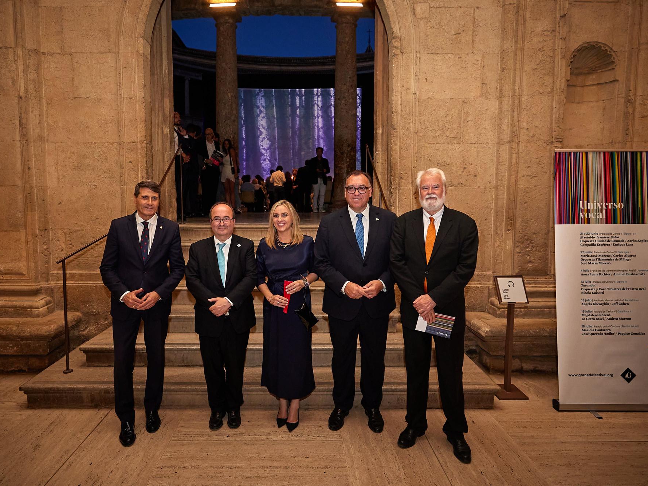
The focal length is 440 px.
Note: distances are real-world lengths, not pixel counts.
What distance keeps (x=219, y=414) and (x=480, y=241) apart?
11.3 feet

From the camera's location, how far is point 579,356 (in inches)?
151

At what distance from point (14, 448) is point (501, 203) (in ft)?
16.9

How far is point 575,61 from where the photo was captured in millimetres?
5300

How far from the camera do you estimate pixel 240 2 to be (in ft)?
29.3

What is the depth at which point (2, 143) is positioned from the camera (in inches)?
196

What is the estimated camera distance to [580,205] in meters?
3.85

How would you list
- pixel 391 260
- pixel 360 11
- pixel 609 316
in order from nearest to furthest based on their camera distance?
pixel 391 260
pixel 609 316
pixel 360 11

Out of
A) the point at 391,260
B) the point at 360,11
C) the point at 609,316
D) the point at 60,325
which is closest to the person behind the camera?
the point at 391,260

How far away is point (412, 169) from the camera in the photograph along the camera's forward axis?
5184mm

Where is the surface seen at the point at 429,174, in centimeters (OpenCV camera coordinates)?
(74, -48, 308)

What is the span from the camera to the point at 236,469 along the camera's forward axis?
2.92 m

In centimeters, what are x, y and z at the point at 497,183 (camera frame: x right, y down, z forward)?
(202, -69, 515)

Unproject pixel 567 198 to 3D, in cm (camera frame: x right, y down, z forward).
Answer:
(212, -39, 385)

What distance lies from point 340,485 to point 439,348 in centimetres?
111

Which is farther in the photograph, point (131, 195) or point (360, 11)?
point (360, 11)

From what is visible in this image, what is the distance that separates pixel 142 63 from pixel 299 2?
4.76 meters

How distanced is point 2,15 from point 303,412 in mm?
5369

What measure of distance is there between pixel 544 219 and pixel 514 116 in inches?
48.8

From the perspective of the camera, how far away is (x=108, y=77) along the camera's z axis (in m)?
5.07

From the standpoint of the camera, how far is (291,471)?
9.49 feet

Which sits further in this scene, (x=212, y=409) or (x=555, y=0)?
(x=555, y=0)

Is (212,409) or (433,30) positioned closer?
(212,409)
